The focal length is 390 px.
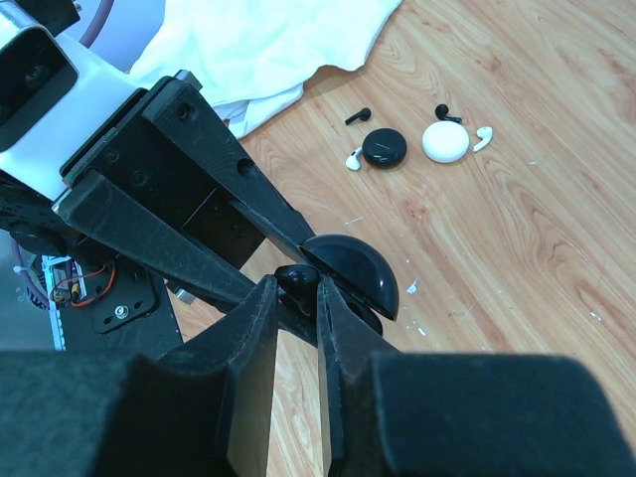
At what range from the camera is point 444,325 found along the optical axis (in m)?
0.356

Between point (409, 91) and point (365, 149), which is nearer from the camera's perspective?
point (365, 149)

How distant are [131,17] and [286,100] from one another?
0.277m

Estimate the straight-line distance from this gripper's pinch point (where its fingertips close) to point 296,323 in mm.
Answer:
22

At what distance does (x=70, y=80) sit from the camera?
0.464ft

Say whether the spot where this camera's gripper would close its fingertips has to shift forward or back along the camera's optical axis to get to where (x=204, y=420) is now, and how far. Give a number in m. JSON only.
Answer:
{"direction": "back", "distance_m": 0.095}

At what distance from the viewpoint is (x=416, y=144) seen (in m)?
0.440

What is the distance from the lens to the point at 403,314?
36.5 centimetres

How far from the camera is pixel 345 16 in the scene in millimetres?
513

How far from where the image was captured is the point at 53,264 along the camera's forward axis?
446 mm

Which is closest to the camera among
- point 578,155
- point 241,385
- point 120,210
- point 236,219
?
point 241,385

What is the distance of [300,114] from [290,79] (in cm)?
4.3

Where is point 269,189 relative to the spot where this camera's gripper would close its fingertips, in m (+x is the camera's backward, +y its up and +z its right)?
(-0.020, 0.040, -0.013)

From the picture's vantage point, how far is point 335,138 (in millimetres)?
460

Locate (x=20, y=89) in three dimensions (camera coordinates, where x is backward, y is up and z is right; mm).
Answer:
(-124, 47, -96)

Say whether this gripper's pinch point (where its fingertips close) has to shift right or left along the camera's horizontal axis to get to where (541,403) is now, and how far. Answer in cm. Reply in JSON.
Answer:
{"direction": "right", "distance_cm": 2.5}

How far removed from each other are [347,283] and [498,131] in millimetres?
369

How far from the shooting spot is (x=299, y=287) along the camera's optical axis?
141mm

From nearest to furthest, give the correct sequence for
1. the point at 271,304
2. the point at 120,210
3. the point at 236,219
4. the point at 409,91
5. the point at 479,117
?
1. the point at 271,304
2. the point at 120,210
3. the point at 236,219
4. the point at 479,117
5. the point at 409,91

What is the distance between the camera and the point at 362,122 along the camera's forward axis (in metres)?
0.463

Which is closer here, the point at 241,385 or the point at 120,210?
the point at 241,385

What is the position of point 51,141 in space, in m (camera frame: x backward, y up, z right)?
(-0.147, 0.036, -0.101)

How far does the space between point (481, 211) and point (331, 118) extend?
0.678 feet

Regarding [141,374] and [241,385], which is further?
[241,385]

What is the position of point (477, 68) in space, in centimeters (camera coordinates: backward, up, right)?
(-47.2, 20.7, 20.0)

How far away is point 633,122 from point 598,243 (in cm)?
15.4

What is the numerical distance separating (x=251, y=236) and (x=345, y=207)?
0.221 meters
